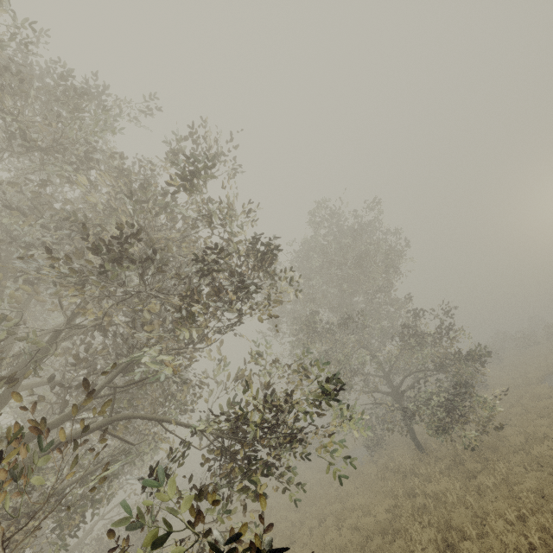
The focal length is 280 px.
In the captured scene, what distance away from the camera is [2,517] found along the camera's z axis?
5.41 meters

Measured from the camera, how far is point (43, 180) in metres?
5.73

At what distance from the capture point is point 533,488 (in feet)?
29.1

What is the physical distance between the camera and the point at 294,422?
234 inches

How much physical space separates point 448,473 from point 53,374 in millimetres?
15726

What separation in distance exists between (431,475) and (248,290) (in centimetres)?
1244

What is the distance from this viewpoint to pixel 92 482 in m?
3.19

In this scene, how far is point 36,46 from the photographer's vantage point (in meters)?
7.11

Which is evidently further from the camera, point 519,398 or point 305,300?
point 519,398

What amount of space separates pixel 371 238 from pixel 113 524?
736 inches

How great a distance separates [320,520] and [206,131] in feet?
57.3

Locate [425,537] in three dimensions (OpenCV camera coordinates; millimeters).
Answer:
(4506, 7902, 8359)

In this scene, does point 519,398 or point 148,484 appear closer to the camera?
point 148,484

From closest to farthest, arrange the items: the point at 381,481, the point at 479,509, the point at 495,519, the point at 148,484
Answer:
the point at 148,484
the point at 495,519
the point at 479,509
the point at 381,481

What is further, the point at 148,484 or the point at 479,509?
the point at 479,509

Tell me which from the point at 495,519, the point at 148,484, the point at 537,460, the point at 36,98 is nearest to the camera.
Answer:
the point at 148,484

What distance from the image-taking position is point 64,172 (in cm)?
586

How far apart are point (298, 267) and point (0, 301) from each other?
1480 cm

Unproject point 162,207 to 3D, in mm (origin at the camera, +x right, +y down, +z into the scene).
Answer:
(-2570, -1554, 6254)

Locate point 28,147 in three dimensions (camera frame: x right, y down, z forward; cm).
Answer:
(-484, -252, 539)

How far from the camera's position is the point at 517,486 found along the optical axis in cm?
915

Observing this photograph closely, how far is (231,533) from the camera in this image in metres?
2.64

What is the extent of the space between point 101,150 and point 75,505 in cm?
793
